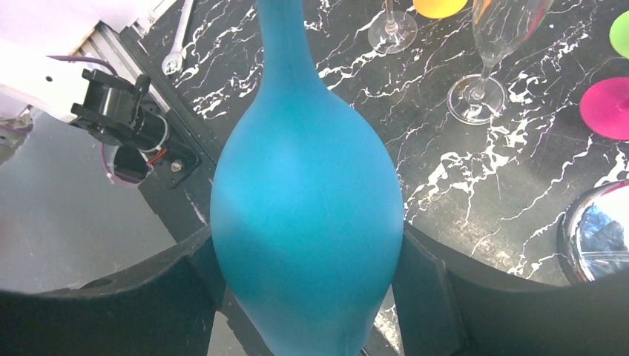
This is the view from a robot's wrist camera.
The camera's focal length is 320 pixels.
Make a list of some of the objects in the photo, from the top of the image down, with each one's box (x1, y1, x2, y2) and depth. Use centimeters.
- clear wine glass: [447, 0, 554, 125], 25.6 cm
- clear wine glass: [368, 0, 418, 54], 45.7 cm
- metal wrench: [162, 0, 194, 76], 56.8 cm

